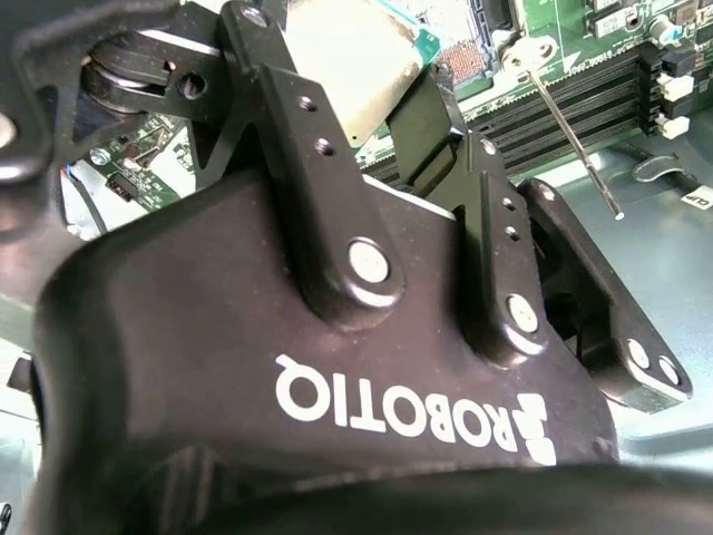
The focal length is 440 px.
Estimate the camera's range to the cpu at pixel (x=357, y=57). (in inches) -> 5.9
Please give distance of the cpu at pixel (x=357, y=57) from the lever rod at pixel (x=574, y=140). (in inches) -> 3.2
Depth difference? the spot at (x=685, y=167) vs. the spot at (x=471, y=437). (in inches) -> 4.6
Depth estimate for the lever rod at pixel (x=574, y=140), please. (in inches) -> 6.0
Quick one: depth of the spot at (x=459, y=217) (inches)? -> 4.2
